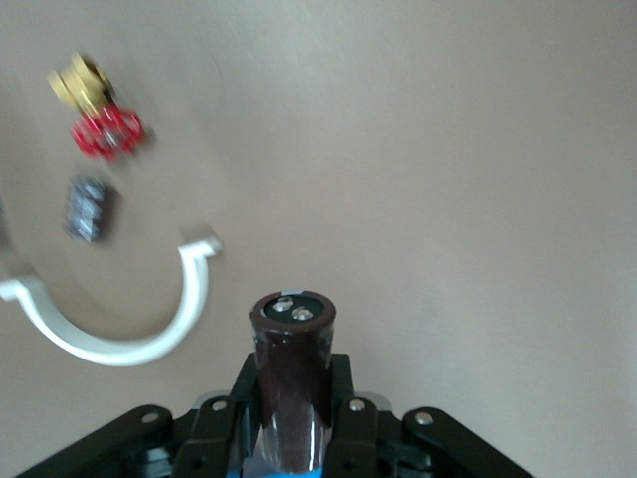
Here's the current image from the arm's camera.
Operator: Ranking the dark brown capacitor seen at (x=291, y=382) and the spot at pixel (x=611, y=274) by distance from the camera, which comes out farther?
Robot: spot at pixel (x=611, y=274)
Operator: The spot at pixel (x=63, y=108) or the spot at pixel (x=106, y=393), farther from camera?
Robot: spot at pixel (x=106, y=393)
Operator: Figure out the depth difference between the spot at pixel (x=461, y=416) and the closer spot at pixel (x=120, y=117)
(in inches)
Robot: 3.2
Operator: Give me the depth of the spot at pixel (x=26, y=295). (in inches)
Robot: 13.2
Operator: Quick one: depth of the spot at pixel (x=11, y=291)? (in inches)
Robot: 13.1
Operator: Measure the spot at pixel (x=26, y=295) to the dark brown capacitor seen at (x=291, y=382), straight line. (in inches)
Robot: 12.7
